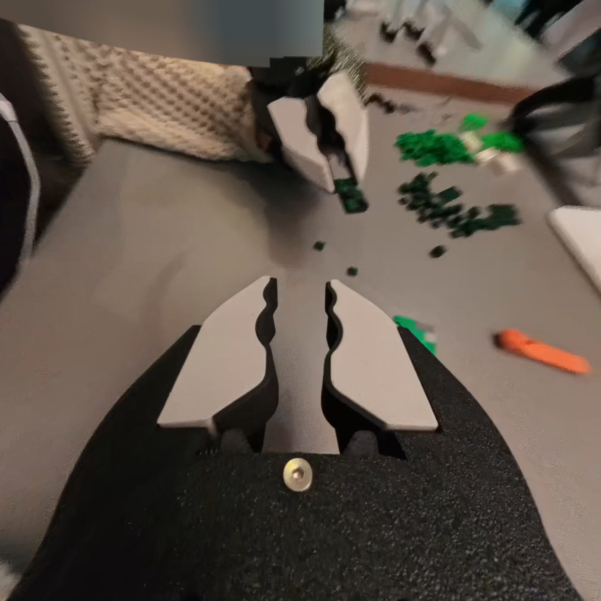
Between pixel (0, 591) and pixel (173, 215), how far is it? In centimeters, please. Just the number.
25.8
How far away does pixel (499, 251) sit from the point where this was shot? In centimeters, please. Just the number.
27.7
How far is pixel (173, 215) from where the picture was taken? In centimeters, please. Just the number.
24.7
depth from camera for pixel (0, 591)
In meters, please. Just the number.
0.123
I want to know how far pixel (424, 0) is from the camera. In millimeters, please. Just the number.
482
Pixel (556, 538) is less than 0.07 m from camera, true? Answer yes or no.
no
